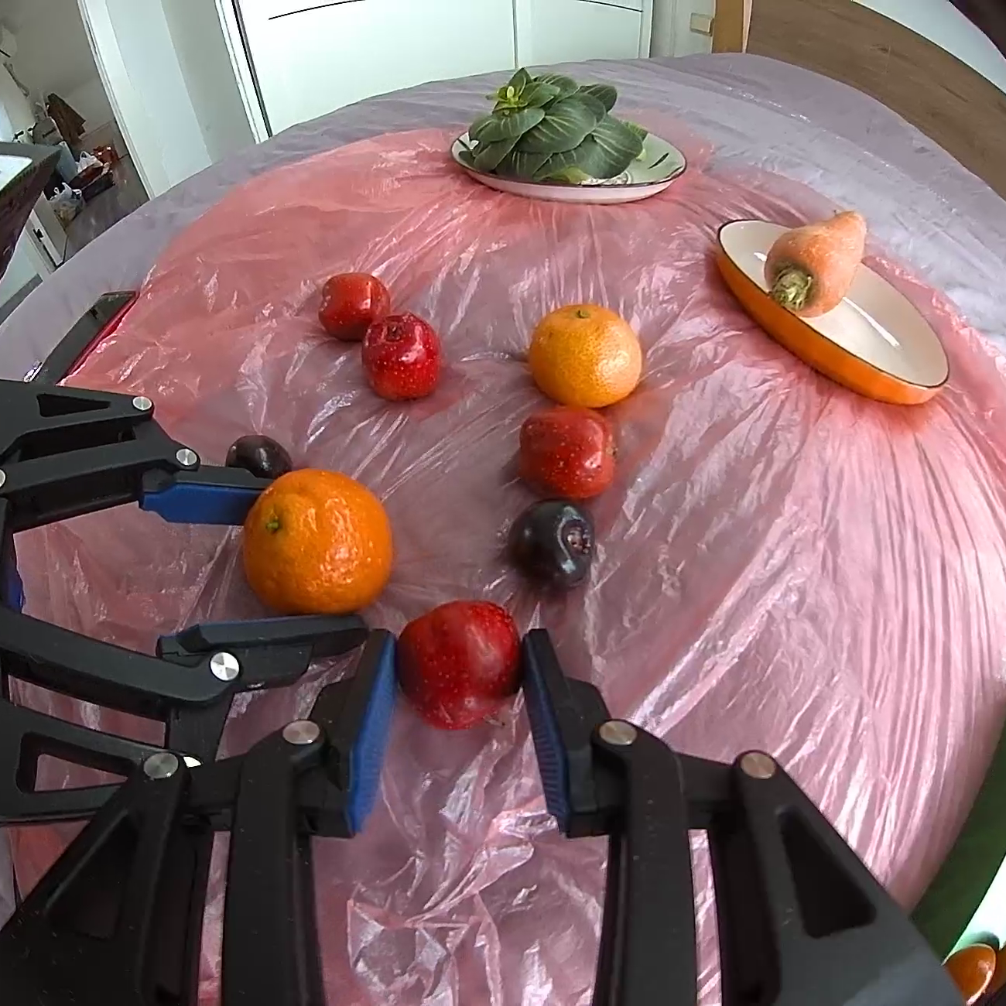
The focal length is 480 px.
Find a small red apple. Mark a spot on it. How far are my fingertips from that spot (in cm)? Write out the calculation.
Where the fingertips would meet: at (460, 651), depth ≈ 12.9 cm
Small red apple: at (460, 651), depth ≈ 10.7 cm
Forward = object depth − fingertip depth = 10.7 − 12.9 = -2.2 cm
Right of the fingertips ≈ 0.0 cm
Down from the fingertips ≈ -0.6 cm
Total distance = √(forward² + right² + down²) = √((-2.2)² + 0.0² + (-0.6)²) = 2.3 cm
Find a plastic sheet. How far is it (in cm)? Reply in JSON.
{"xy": [826, 578], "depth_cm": 12.4}
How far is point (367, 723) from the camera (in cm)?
8.3
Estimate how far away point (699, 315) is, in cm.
19.7
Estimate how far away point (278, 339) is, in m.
0.204
